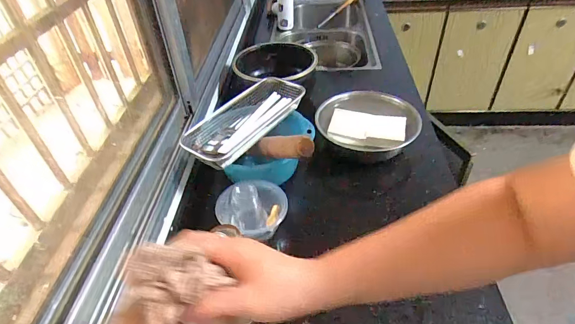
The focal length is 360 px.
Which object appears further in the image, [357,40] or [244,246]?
[357,40]

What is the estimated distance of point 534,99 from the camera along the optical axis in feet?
6.549

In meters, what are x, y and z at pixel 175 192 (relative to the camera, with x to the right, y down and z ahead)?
(-0.222, 0.060, 0.714)

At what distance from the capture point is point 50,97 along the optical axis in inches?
26.13

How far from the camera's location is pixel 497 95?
2.014 meters

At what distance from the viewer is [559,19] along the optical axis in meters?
1.691

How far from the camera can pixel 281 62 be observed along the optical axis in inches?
42.05

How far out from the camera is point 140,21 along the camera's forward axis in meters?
0.709

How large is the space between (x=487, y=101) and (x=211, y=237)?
2100 millimetres

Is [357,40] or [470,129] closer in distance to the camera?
[357,40]

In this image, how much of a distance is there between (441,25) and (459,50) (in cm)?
15.4

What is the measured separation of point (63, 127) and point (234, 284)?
597 millimetres

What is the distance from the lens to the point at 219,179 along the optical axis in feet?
2.590

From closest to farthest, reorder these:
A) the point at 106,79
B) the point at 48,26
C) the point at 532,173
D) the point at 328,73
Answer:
the point at 532,173 < the point at 48,26 < the point at 106,79 < the point at 328,73

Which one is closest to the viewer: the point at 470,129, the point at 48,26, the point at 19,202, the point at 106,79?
the point at 19,202

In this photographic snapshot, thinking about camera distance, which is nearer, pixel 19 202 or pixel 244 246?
pixel 244 246

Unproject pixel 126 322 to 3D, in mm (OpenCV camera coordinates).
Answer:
(-144, 143, 323)

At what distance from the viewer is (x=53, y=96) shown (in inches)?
26.23

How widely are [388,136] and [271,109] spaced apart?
0.910 ft

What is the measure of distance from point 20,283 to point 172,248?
42.6cm

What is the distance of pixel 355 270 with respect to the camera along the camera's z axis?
31.4cm

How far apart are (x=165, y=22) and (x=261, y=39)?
899mm

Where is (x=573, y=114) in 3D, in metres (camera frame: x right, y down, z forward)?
(1.579, -0.263, 2.036)
